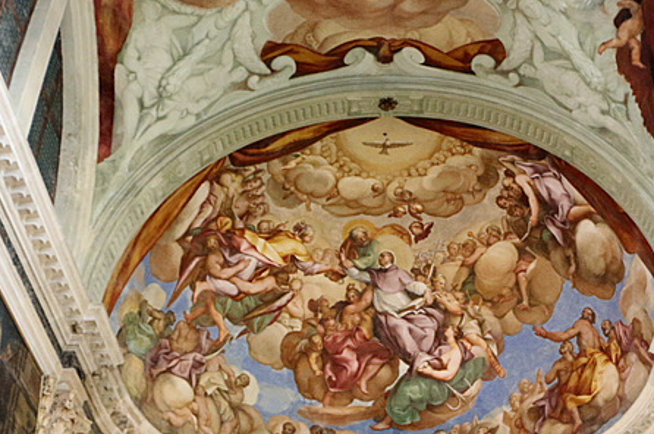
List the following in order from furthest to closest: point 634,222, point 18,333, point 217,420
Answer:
point 217,420 > point 634,222 > point 18,333

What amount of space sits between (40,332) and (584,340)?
9.67 metres

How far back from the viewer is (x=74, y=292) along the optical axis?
14.6 meters

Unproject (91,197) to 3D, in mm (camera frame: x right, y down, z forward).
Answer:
(-3484, -275, 15881)

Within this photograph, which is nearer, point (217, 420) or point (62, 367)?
point (62, 367)

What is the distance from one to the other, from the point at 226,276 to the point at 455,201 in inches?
180

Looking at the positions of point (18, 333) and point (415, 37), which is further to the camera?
point (415, 37)

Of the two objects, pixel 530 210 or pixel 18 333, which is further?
pixel 530 210

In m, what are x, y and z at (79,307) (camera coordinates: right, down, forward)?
(-3.45, 1.28, 14.84)

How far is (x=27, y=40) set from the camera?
45.9 feet

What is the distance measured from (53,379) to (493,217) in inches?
348

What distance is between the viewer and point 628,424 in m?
16.8

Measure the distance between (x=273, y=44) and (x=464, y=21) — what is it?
3.15 metres

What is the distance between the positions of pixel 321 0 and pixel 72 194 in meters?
4.94

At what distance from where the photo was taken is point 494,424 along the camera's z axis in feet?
64.4

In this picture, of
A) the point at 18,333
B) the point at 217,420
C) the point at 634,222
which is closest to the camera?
the point at 18,333

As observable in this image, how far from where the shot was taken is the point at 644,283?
16707 millimetres

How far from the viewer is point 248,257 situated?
19715mm

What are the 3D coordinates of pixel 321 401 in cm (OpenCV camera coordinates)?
(-10, 366, 2037)

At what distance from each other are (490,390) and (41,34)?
10.7 metres

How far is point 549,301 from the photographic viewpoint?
19.2m

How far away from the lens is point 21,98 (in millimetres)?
13427

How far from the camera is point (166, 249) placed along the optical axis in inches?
724
